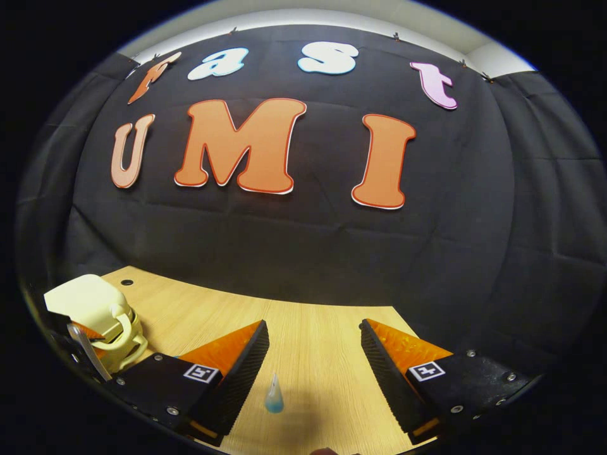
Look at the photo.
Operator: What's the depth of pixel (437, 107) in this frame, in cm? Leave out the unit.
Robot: 47.2
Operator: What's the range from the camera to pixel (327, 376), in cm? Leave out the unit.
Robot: 31.0
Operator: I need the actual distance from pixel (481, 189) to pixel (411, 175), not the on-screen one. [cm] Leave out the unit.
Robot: 33.1
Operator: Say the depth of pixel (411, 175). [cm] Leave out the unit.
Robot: 52.6
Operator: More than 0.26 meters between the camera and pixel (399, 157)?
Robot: Yes
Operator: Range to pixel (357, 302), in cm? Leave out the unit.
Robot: 62.3
